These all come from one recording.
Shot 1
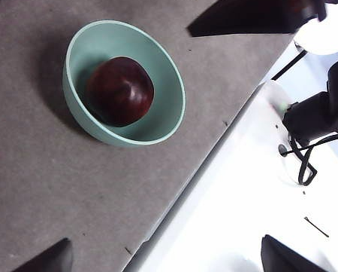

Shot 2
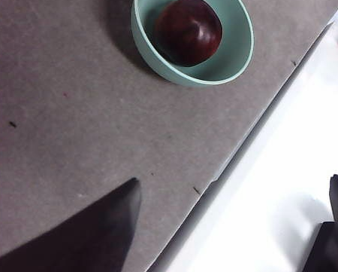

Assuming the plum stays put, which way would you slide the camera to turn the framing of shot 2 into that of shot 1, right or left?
Right
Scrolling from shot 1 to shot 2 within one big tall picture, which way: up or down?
Down
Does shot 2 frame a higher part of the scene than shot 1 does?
No
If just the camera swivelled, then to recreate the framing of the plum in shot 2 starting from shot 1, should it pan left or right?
Left
